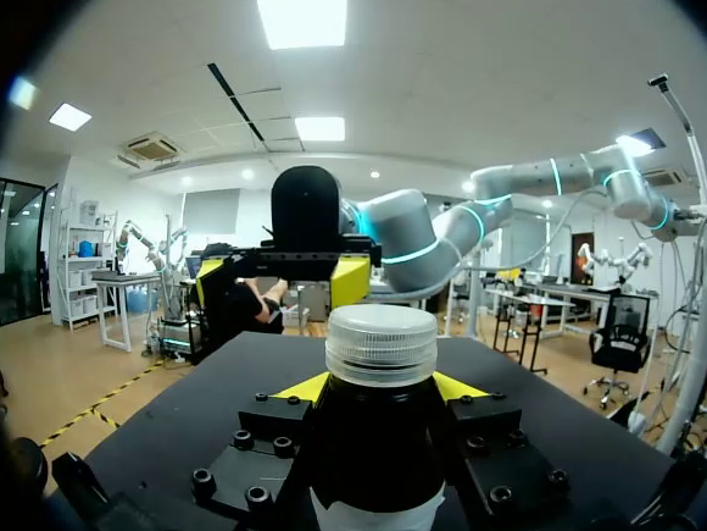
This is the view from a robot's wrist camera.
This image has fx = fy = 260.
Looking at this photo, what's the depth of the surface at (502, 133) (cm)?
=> 222 centimetres
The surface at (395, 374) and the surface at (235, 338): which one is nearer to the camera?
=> The surface at (395, 374)
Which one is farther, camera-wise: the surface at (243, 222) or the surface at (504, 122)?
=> The surface at (243, 222)
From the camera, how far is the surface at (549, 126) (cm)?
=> 179 centimetres
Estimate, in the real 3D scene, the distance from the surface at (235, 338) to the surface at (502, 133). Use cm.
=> 299 centimetres
